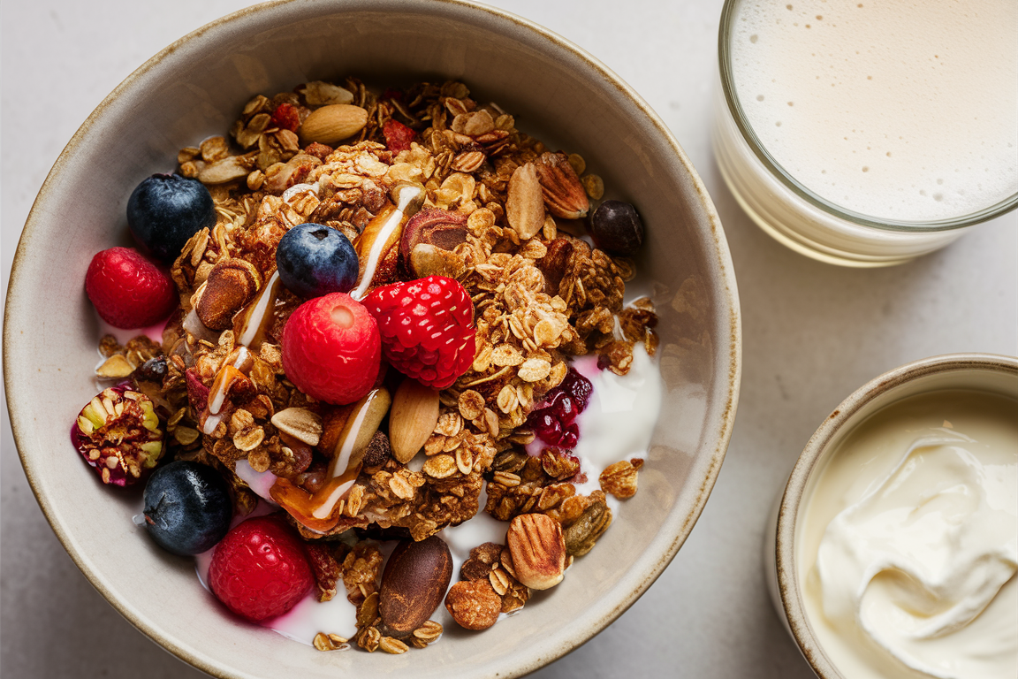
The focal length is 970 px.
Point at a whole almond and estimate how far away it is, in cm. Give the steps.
Pixel: (414, 583)
Edges: (392, 633), (436, 536)
Size in the image = sqrt((436 - 392)^2 + (633 - 536)^2) = 107 px
Real size: about 2.2 cm
Distance = focal length * real size / size in the image = 970 * 2.2 / 107 = 19.9 cm
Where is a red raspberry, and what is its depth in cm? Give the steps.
Pixel: (426, 328)
Edges: (393, 283), (459, 375)
Size in the image = sqrt((459 - 393)^2 + (375 - 283)^2) = 113 px
Real size: about 2.1 cm
Distance = focal length * real size / size in the image = 970 * 2.1 / 113 = 18.0 cm
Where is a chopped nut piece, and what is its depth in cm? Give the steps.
Pixel: (536, 550)
Edges: (527, 514), (547, 589)
Size in the image = sqrt((547 - 527)^2 + (589 - 514)^2) = 78 px
Real size: about 1.6 cm
Distance = focal length * real size / size in the image = 970 * 1.6 / 78 = 19.9 cm
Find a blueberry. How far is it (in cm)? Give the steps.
Pixel: (187, 507)
Edges: (176, 462), (198, 553)
Size in the image = sqrt((198 - 176)^2 + (553 - 462)^2) = 94 px
Real size: about 1.8 cm
Distance = focal length * real size / size in the image = 970 * 1.8 / 94 = 18.6 cm
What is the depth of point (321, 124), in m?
0.207
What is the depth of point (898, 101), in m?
0.209
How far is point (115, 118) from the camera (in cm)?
19.1
